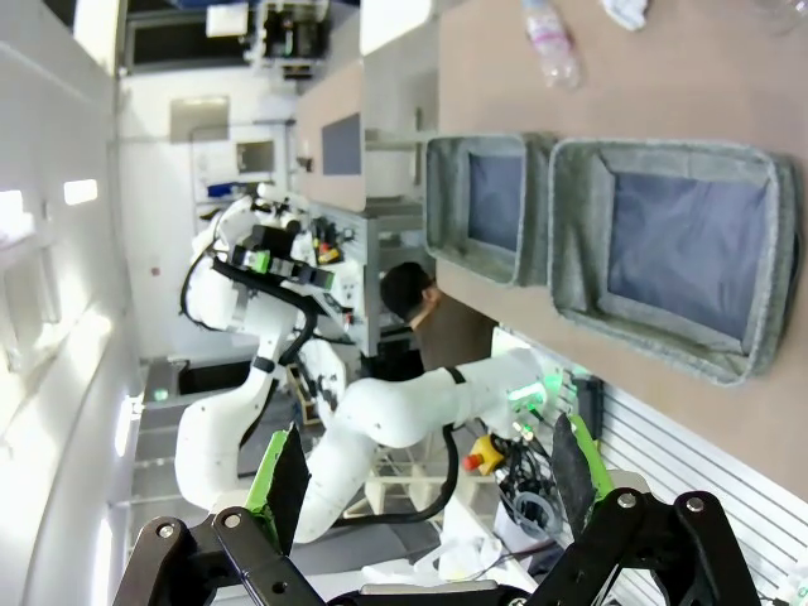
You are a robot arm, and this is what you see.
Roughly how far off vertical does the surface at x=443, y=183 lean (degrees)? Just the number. 0
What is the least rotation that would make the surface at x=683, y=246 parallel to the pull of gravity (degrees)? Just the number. 88
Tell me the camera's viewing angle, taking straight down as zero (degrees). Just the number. 68
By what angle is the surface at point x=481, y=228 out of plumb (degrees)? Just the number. 88
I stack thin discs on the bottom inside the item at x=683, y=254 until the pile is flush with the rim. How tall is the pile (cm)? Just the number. 7.7
